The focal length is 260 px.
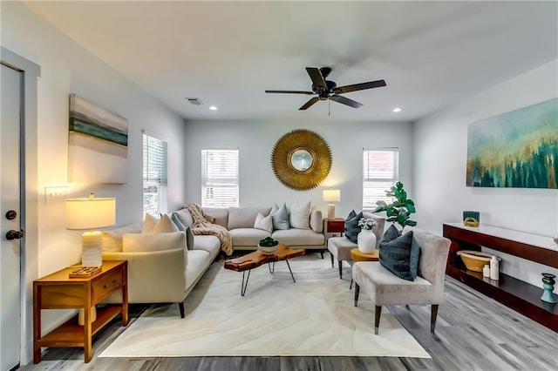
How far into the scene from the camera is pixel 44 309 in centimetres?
203

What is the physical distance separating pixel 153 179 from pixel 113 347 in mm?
2564

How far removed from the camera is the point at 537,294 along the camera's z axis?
8.93ft

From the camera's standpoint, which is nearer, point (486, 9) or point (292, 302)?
point (486, 9)

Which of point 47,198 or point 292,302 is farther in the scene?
point 292,302

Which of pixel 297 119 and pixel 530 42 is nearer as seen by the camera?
pixel 530 42

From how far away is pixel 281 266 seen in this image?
4.11m

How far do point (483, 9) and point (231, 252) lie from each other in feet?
13.8

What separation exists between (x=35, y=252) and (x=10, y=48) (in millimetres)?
1520

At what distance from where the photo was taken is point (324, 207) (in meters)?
5.70

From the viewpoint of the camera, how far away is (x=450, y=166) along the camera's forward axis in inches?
176

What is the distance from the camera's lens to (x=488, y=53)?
265 cm

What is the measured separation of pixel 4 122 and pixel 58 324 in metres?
1.71

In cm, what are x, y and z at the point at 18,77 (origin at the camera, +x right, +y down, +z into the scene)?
(-193, -80, 190)

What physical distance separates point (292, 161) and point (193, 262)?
3.26 metres

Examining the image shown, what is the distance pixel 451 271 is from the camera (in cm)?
366

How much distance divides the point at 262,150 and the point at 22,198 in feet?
13.4

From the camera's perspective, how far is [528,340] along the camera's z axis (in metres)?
2.23

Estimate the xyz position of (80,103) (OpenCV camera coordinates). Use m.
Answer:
(-1.91, -0.79, 2.47)

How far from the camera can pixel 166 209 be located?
4.59 metres

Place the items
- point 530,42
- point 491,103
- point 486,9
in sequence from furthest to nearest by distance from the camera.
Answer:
point 491,103 → point 530,42 → point 486,9

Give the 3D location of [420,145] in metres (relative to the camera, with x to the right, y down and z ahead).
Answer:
(2.99, -0.84, 5.41)

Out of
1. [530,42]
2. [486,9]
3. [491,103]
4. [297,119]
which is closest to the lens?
[486,9]
